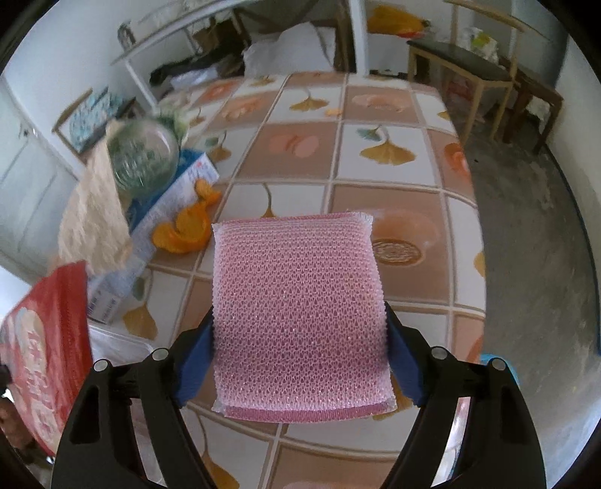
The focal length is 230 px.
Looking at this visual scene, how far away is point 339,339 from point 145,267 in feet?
0.64

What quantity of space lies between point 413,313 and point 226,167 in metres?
0.22

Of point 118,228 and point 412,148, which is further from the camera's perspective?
point 412,148

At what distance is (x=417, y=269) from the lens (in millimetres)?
143

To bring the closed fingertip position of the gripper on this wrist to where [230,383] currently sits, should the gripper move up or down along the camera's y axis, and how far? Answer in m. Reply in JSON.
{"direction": "down", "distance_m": 0.022}

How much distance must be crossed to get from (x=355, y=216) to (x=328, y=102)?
0.23m

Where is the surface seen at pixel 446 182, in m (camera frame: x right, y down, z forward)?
(0.133, -0.059, 0.171)

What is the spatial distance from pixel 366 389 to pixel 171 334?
0.15 m

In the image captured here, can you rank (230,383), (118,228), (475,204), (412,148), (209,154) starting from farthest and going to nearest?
(209,154), (412,148), (475,204), (118,228), (230,383)

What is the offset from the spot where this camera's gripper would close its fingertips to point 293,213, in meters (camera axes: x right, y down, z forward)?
(-0.005, -0.065, 0.054)

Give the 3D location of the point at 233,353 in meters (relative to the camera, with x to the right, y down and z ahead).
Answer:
(-0.028, 0.045, 0.090)

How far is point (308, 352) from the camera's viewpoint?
89 millimetres

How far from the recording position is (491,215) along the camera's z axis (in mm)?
623

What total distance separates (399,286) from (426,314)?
26 millimetres

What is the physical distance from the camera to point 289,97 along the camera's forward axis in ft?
0.92

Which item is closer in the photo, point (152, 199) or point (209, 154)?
point (152, 199)

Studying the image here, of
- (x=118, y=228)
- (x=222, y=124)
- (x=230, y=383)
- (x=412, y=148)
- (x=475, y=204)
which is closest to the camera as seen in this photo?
(x=230, y=383)

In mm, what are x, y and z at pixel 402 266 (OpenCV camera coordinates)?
(71, 12, 146)

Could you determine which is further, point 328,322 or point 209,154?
point 209,154

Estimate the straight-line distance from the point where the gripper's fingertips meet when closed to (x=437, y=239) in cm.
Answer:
11.3

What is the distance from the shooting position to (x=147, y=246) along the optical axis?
0.18 metres

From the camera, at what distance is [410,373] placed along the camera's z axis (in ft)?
0.22

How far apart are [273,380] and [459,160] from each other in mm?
249

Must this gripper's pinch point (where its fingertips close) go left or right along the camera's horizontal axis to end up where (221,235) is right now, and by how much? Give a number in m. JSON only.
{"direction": "left", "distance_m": 0.038}

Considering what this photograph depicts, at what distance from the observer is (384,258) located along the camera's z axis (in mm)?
152

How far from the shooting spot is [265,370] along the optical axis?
0.285 ft

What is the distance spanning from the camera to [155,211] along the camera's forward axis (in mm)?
178
